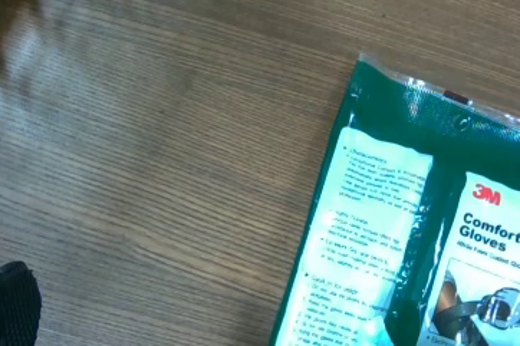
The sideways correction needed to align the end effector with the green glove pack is 3 inches to the right.
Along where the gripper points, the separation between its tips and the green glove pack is 5 inches.
